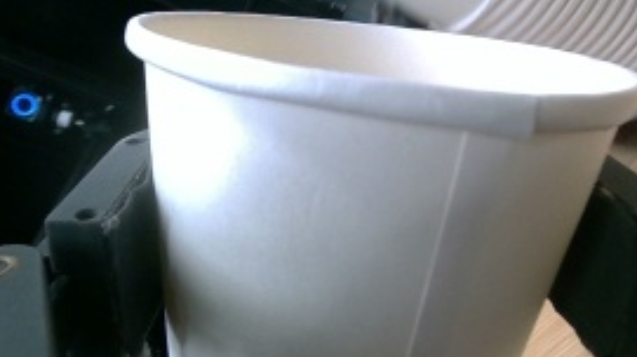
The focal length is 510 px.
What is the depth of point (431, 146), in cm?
5.2
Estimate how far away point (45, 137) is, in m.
1.369
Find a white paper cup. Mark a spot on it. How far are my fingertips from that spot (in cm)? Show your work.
Where the fingertips would meet: at (344, 160), depth: about 11.2 cm
White paper cup: at (360, 226), depth: about 5.7 cm
Ahead = object depth - fingertip depth = 5.7 - 11.2 = -5.5 cm
Right of the fingertips: about -0.3 cm
Down from the fingertips: about 0.4 cm
Straight-line distance = sqrt(ahead^2 + right^2 + down^2) = sqrt((-5.5)^2 + (-0.3)^2 + 0.4^2) = 5.5 cm
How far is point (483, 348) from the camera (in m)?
0.067
